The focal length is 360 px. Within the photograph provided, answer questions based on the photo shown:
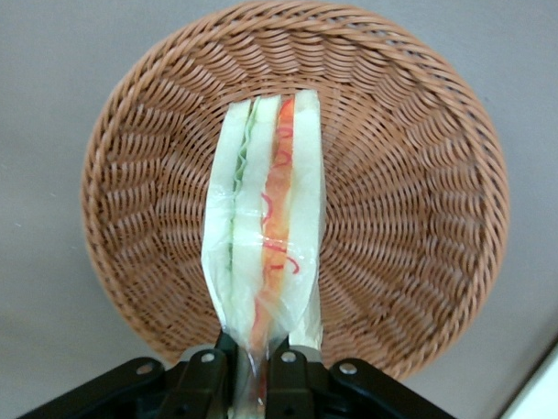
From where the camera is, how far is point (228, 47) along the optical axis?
22.2 cm

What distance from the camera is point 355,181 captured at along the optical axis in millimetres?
269

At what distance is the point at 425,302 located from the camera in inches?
10.71

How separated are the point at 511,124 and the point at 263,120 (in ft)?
0.672

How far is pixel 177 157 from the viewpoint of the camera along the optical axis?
0.910 feet

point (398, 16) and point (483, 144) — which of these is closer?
point (483, 144)

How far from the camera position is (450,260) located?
10.18 inches

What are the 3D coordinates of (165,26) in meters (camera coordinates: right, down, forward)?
(-0.083, -0.134, 0.262)

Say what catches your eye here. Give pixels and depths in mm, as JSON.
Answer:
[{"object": "basket", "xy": [412, 173], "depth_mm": 266}, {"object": "sandwich", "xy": [264, 201], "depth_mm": 146}]

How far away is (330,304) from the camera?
0.303 m

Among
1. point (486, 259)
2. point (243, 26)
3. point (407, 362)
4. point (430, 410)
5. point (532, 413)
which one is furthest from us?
point (532, 413)

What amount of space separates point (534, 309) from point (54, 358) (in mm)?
465

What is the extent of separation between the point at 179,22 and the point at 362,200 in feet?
0.618

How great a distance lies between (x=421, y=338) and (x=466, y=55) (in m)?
0.209

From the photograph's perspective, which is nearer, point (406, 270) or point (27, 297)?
point (406, 270)

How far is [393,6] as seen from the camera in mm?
246

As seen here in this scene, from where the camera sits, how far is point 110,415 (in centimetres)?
9.4

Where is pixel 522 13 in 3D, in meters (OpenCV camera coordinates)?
(0.166, -0.133, 0.240)
